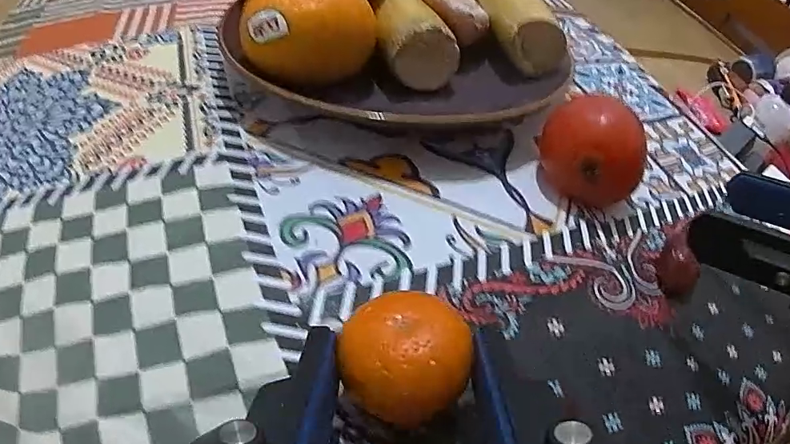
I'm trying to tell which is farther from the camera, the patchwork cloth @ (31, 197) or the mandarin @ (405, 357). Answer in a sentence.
Out of the patchwork cloth @ (31, 197) and the mandarin @ (405, 357), the one further from the camera is the patchwork cloth.
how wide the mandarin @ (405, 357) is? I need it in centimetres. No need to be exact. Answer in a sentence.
The width across the mandarin @ (405, 357) works out to 3 centimetres.
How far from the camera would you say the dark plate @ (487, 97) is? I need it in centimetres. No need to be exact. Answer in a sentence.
Looking through the camera, the dark plate @ (487, 97) is about 24 centimetres away.
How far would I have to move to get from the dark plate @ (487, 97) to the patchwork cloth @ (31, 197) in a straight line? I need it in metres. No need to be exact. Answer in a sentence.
In the real scene, the dark plate @ (487, 97) and the patchwork cloth @ (31, 197) are separated by 0.22 metres, point to point.
